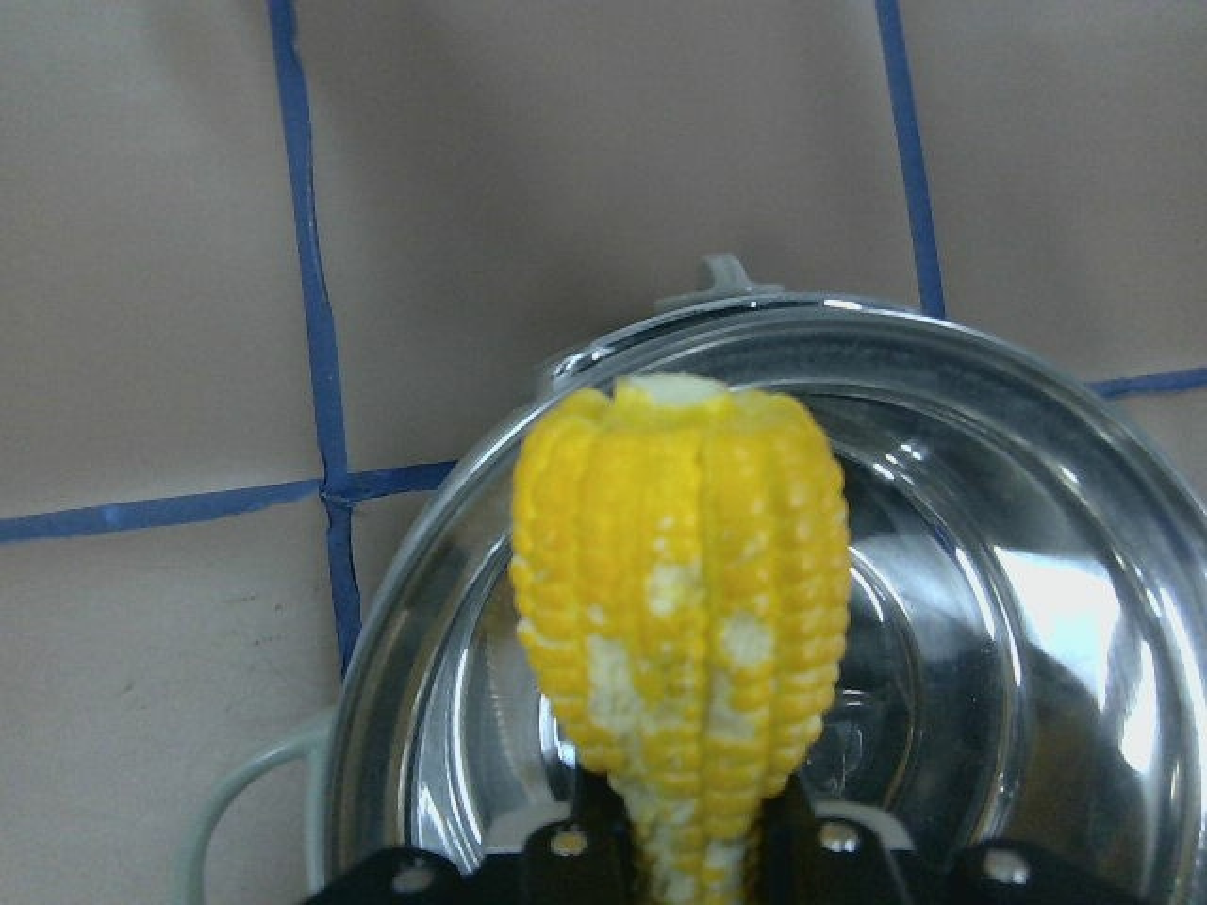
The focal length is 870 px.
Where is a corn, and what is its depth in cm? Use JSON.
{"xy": [681, 564], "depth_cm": 11.7}
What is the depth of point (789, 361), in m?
0.204
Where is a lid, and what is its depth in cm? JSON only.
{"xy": [1021, 687], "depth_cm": 27.2}
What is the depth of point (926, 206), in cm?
33.0
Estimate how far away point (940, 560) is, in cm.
27.3
